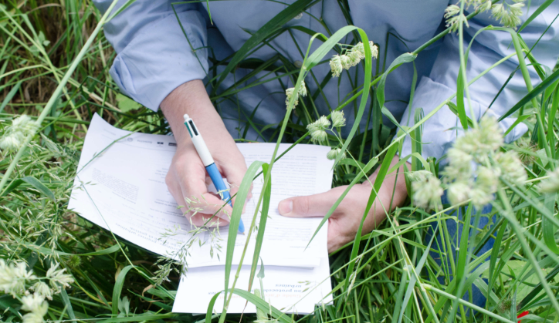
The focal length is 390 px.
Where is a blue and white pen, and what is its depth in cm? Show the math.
Pixel: (209, 163)
Endpoints: (184, 116), (243, 233)
Size in the image = √((243 - 184)² + (233 - 116)²) = 131 px
Real size ≈ 13.5 cm
Depth = focal length × real size / size in the image = 390 × 13.5 / 131 = 40.2 cm
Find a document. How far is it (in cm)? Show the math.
Pixel: (157, 216)
Endpoints: (76, 179), (326, 225)
Size in the image = √((326 - 76)² + (225 - 179)²) = 254 px
Real size ≈ 27.7 cm
Depth = focal length × real size / size in the image = 390 × 27.7 / 254 = 42.5 cm
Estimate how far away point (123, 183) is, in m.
0.433
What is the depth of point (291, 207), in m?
0.406
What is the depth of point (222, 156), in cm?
41.9
